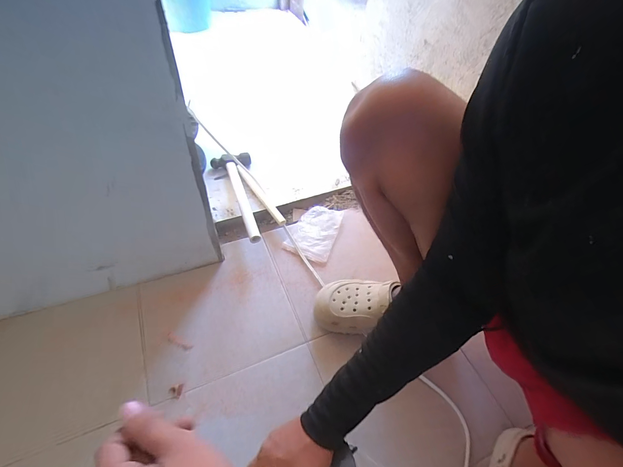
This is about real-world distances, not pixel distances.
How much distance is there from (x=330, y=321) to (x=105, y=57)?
520 millimetres

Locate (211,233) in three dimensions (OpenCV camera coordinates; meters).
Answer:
(-0.202, 0.000, 0.608)

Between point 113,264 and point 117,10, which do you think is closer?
point 117,10

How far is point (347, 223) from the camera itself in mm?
768

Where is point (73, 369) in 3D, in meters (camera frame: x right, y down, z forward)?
(-0.417, 0.238, 0.528)

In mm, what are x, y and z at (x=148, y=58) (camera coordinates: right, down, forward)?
(-191, -206, 354)

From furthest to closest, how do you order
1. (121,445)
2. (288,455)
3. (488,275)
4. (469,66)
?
(469,66)
(288,455)
(488,275)
(121,445)

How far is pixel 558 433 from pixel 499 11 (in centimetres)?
70.4

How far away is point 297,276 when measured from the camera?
2.234ft

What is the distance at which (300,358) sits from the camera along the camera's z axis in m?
0.586

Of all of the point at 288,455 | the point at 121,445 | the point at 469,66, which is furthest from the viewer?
the point at 469,66

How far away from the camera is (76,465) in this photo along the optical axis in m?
0.456

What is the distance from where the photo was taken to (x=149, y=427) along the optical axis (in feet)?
0.773

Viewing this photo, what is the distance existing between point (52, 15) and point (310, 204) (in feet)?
1.862

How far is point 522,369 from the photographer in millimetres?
410

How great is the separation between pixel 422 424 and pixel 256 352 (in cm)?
32.3

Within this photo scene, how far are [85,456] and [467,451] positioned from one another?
2.012 ft

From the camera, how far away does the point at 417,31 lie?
744 millimetres

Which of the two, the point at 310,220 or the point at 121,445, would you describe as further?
the point at 310,220

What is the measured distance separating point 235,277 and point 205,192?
0.731 ft

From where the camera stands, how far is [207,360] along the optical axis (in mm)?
565

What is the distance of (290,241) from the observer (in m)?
0.728

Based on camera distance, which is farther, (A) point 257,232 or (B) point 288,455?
(A) point 257,232
